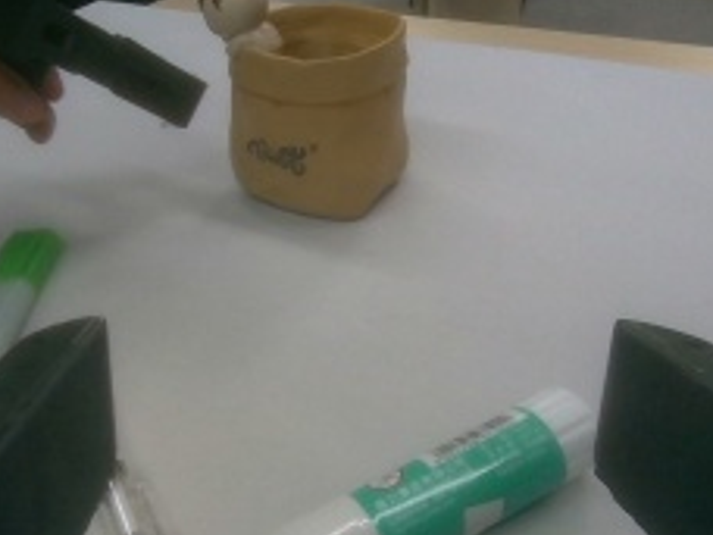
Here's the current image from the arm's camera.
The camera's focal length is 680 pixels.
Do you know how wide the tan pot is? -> 3.0 inches
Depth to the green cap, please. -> 12.0 inches
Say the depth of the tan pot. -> 11.4 inches
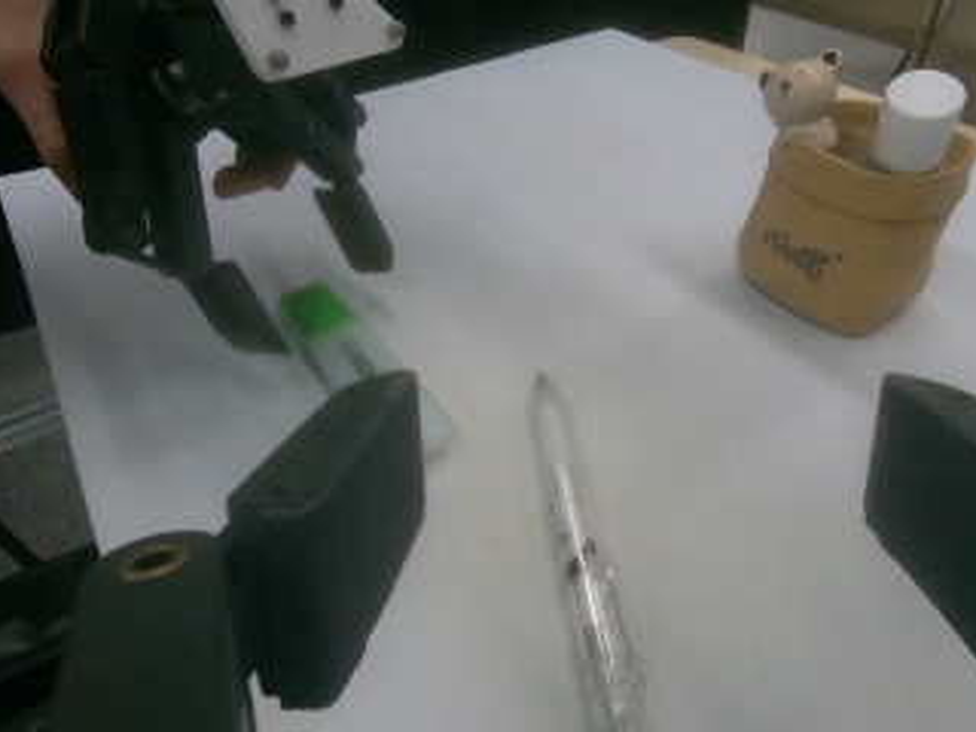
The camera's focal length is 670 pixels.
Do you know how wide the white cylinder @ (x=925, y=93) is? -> 0.9 inches
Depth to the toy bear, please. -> 10.0 inches
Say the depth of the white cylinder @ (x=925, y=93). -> 8.9 inches
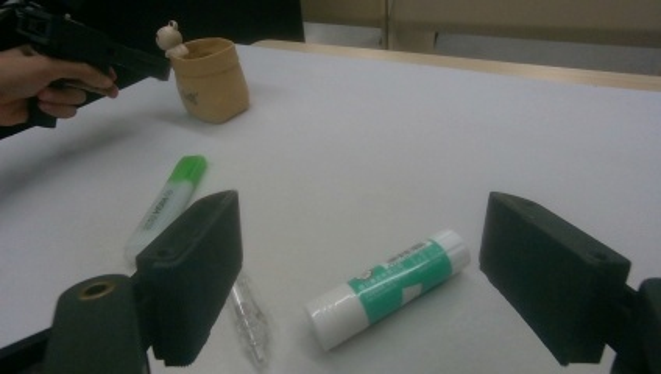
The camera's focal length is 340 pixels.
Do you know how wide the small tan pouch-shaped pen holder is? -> 2.9 inches
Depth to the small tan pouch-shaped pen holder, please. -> 14.6 inches
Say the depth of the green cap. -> 12.1 inches
